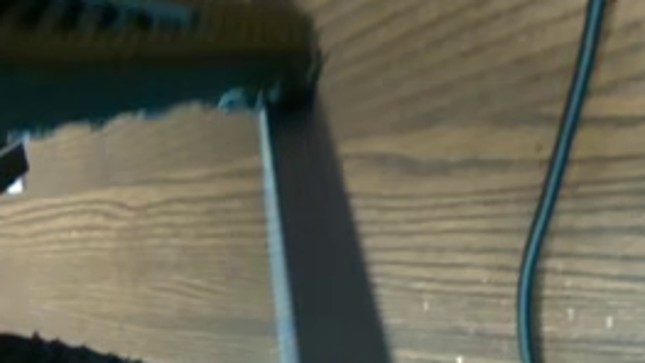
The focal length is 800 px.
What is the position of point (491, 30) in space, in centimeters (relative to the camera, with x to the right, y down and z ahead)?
(5.2, -4.6, 23.7)

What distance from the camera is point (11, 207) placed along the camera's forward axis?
532 millimetres

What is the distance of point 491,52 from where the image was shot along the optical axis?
0.24 metres

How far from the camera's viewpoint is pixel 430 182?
0.27 m

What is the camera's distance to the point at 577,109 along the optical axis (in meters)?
0.22

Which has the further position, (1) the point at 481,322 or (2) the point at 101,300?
(2) the point at 101,300

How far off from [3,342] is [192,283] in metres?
0.22

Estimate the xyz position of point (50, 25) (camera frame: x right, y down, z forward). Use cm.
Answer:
(-3.7, -2.1, 11.1)

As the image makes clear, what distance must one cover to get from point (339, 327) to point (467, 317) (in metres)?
0.21

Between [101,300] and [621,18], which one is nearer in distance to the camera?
[621,18]

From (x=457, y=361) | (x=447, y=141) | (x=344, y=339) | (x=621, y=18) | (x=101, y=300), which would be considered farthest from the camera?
(x=101, y=300)

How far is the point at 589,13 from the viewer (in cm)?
21.0

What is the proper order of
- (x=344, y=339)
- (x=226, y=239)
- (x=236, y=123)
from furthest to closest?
(x=226, y=239), (x=236, y=123), (x=344, y=339)

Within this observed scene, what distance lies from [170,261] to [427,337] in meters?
0.17

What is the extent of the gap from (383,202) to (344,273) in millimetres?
212

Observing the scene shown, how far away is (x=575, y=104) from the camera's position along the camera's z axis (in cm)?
22.1

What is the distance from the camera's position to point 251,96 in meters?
0.10

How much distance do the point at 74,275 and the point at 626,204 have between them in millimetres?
362

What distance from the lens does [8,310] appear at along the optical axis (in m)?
0.59

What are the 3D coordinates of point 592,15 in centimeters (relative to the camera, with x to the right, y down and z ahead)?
(7.3, -4.5, 20.9)

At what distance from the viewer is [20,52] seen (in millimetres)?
88

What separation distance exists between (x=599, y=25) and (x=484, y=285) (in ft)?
0.32
